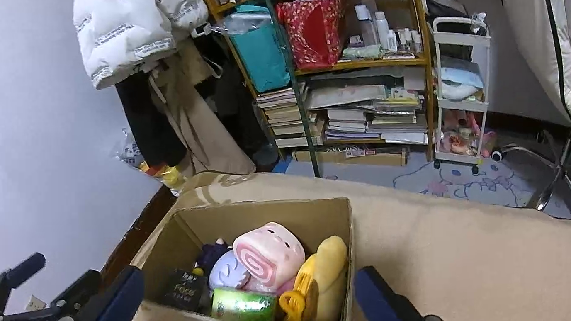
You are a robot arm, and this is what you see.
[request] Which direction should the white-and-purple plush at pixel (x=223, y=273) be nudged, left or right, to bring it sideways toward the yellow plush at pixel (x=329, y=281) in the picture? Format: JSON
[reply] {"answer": "right"}
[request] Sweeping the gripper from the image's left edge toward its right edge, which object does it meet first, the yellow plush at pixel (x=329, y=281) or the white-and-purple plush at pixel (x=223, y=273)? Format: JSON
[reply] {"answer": "the white-and-purple plush"}
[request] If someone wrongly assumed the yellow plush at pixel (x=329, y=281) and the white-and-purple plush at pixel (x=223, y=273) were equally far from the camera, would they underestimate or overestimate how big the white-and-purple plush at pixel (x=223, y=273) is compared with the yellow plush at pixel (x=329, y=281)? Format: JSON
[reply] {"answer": "underestimate"}
